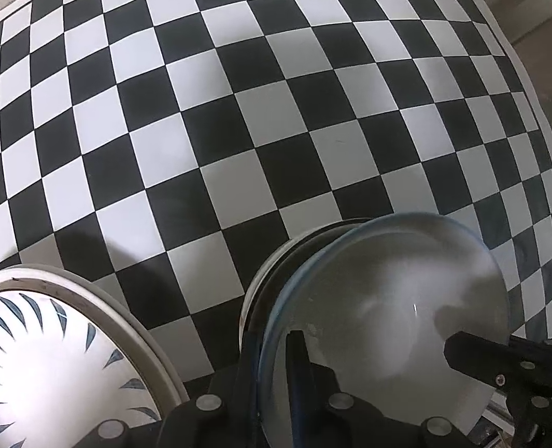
Depth of the point at (88, 65) minus depth of the point at (40, 290)? (in cm) Digits only. -> 4.9
camera-to-point at (393, 131) minus camera-to-point at (180, 334)? (in cm) Digits only. -> 3.4
Need the farther of the point at (3, 278) and the point at (475, 194) from the camera. -> point at (475, 194)
Please report the distance between the lens and the point at (220, 394). (in cm) Digits only. -> 7.5
How far from the point at (393, 131) is the point at (475, 194)? (in cm) Digits only. -> 9.6
